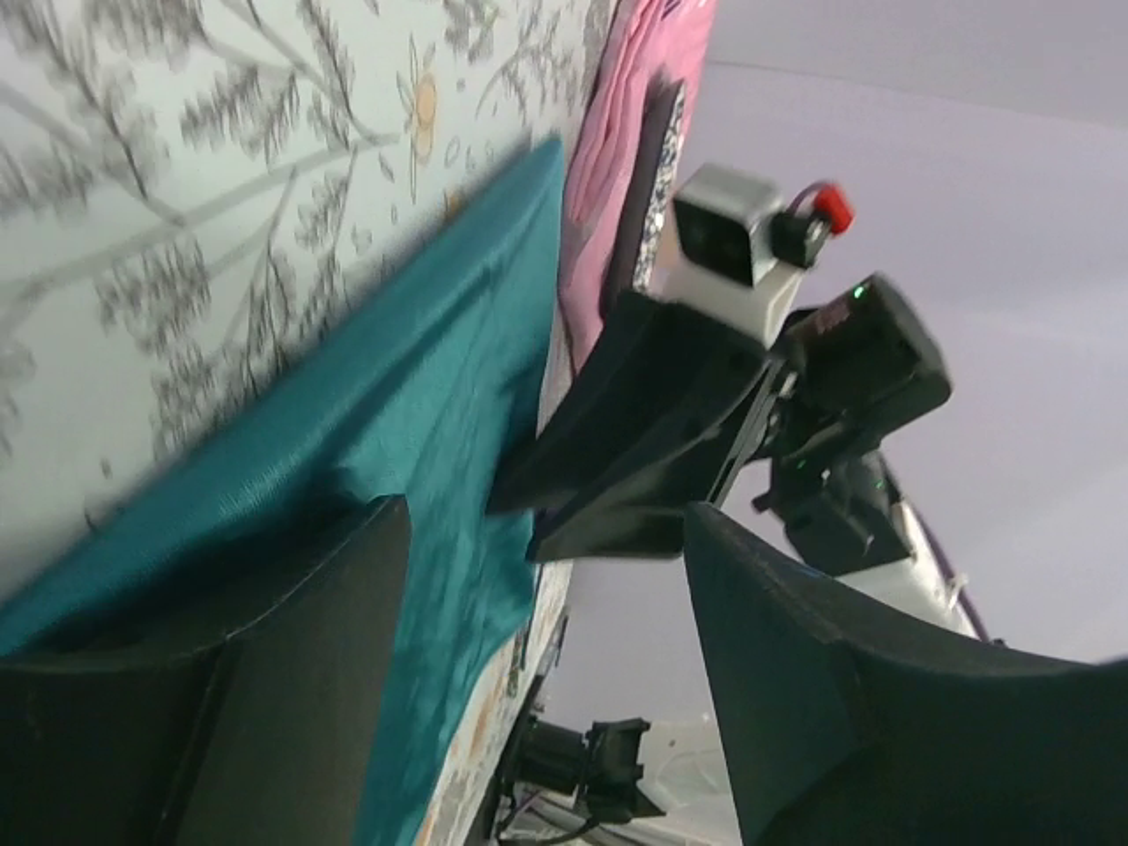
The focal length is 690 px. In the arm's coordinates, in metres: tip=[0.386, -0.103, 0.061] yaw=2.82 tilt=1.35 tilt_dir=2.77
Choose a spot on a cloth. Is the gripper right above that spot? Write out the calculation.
Cloth: at (409, 404)
Spot straight below the gripper: (378, 479)
Gap right in the picture ≈ 0.018 m
Gap up in the picture ≈ 0.005 m
Picture right, in the arm's axes = (cos(yaw), sin(yaw)) = (cos(2.82), sin(2.82)) = (-0.949, 0.316)
Picture up, in the arm's axes = (-sin(yaw), cos(yaw)) = (-0.316, -0.949)
Move = gap right · picture right + gap up · picture up = 0.018 · (-0.949, 0.316) + 0.005 · (-0.316, -0.949) = (-0.019, 0.001) m
Goal = tip + move = (0.386, -0.103) + (-0.019, 0.001) = (0.367, -0.102) m
Length of the move = √((-0.019)² + 0.001²) = 0.019 m
Lined up (within 0.02 m)? 0.019 < 0.02, so yes
